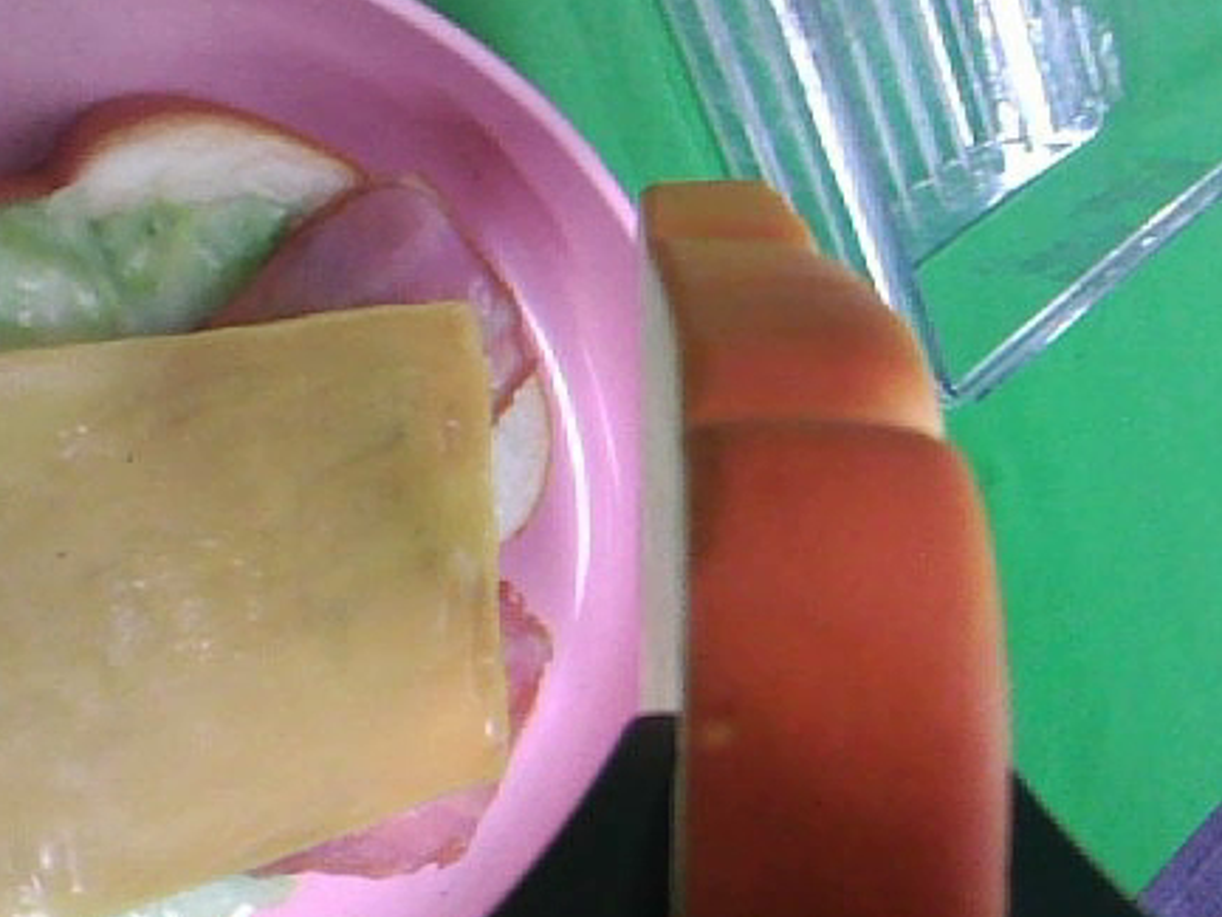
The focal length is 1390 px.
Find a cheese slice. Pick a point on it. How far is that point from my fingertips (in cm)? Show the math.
Where the fingertips would meet: pixel (792, 811), depth ≈ 12.1 cm
Cheese slice: pixel (198, 557), depth ≈ 20.1 cm
Ahead = object depth - fingertip depth = 20.1 - 12.1 = 8.0 cm
Right of the fingertips ≈ -8.5 cm
Down from the fingertips ≈ -1.6 cm
Distance = sqrt(ahead^2 + right^2 + down^2) = sqrt(8.0^2 + (-8.5)^2 + (-1.6)^2) = 11.8 cm
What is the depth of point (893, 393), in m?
0.090
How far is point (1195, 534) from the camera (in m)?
0.429
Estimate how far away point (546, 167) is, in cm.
23.6
